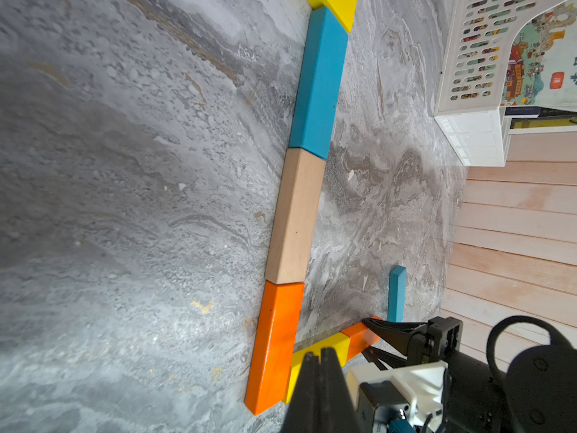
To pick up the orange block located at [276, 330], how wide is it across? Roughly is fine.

3 cm

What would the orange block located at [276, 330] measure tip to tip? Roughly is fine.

9 cm

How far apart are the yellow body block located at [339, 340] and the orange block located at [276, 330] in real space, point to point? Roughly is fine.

10 cm

